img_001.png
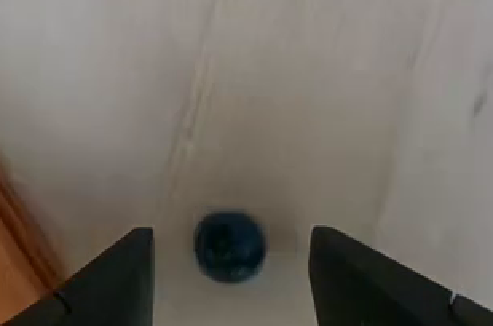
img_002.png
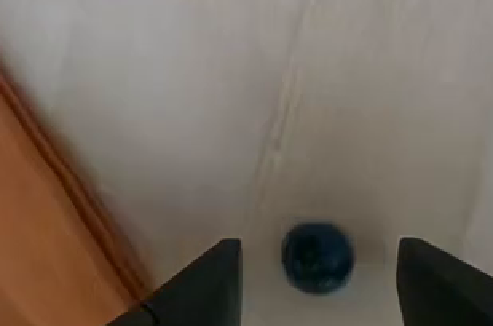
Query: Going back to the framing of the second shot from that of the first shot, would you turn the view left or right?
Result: Left
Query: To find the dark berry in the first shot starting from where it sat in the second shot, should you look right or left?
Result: Left
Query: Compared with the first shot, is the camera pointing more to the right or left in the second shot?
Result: Left
